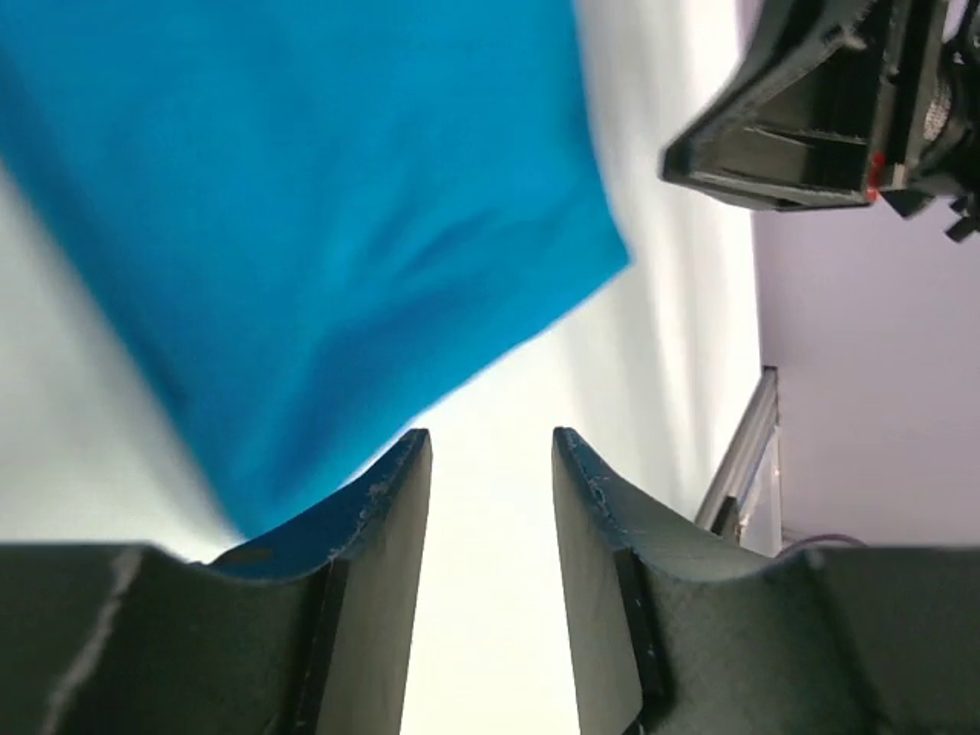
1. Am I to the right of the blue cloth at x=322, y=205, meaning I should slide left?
Yes
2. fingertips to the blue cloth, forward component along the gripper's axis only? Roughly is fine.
8cm
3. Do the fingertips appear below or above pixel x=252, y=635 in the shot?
Above
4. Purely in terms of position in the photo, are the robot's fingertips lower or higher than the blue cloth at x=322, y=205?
Lower
